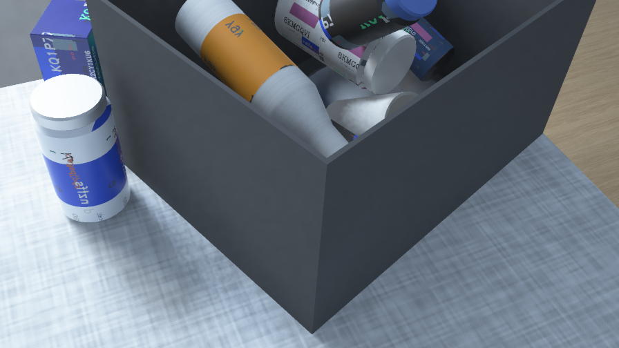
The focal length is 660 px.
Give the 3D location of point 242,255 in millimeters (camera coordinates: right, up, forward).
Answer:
(-63, -78, 627)

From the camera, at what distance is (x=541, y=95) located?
2.352 ft

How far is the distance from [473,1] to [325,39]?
208 millimetres

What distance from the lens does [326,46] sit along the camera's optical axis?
689 millimetres

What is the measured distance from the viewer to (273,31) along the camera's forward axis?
804 mm

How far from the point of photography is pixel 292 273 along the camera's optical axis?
1.862 feet

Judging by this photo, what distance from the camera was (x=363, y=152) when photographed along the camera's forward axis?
0.47 m

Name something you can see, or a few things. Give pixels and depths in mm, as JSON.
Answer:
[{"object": "jar", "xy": [354, 64], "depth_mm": 672}, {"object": "bottle", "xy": [258, 70], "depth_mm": 588}]

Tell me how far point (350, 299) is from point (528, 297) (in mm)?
174

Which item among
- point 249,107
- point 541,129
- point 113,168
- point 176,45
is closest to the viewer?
point 249,107

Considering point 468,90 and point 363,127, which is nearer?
point 468,90

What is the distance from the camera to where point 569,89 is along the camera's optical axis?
2203 mm

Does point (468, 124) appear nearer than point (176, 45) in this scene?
Yes

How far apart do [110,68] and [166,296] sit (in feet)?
0.73

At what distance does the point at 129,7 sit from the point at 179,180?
0.17 m

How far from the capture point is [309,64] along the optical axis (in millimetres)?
880

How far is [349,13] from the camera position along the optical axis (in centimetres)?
59.6

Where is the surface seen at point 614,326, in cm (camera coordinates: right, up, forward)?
(28.7, -14.4, 62.2)
